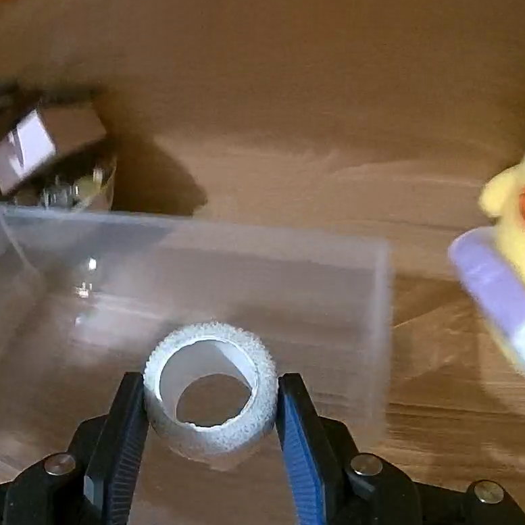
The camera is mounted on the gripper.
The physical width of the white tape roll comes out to 4.0 cm.
